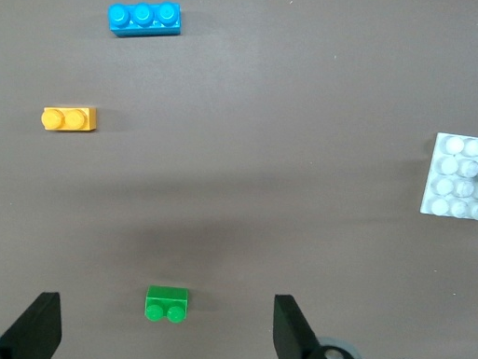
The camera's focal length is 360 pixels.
The green brick has a width of 62 millimeters.
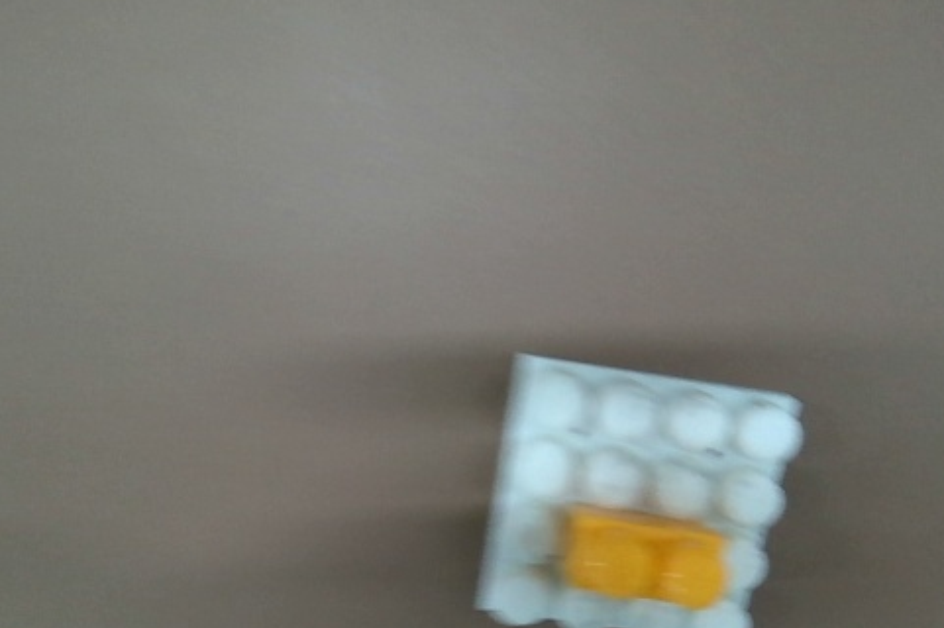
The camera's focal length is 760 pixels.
The yellow block has a width of 34 millimeters.
